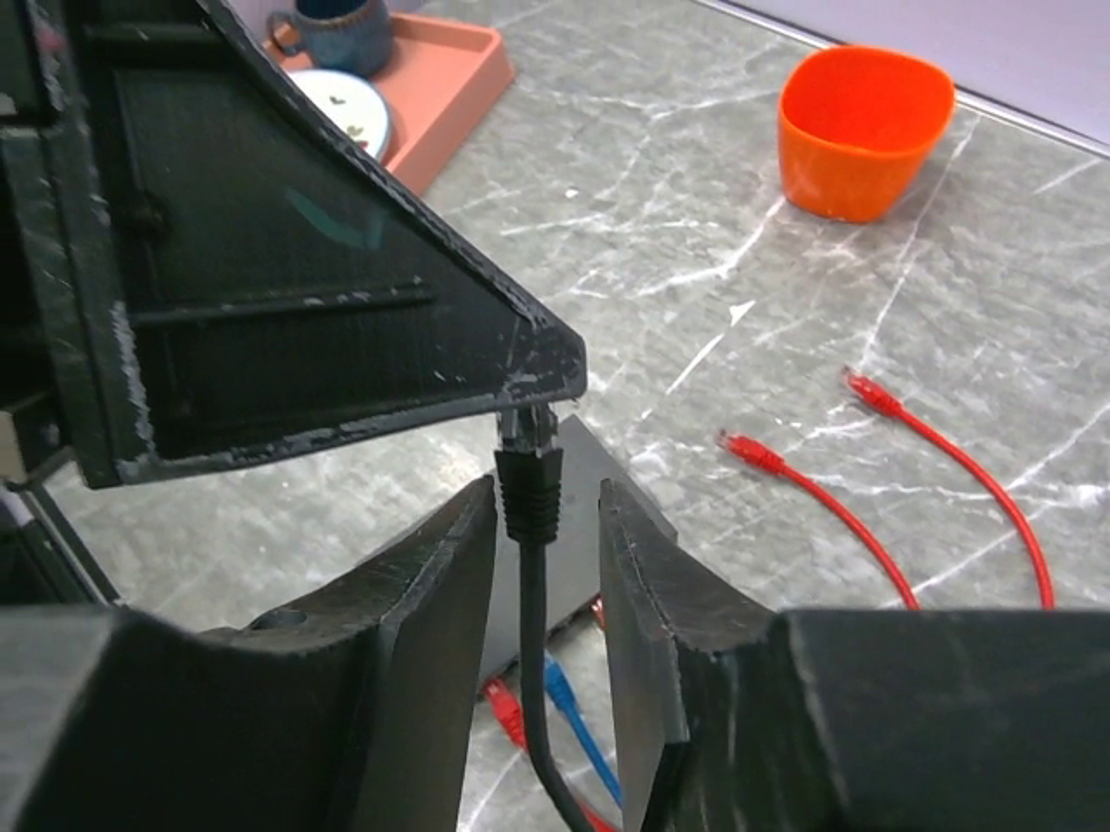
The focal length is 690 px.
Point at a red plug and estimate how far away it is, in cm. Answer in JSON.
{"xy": [876, 397], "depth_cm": 42.4}
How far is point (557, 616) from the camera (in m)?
0.37
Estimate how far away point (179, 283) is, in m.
0.10
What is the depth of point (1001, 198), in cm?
50.8
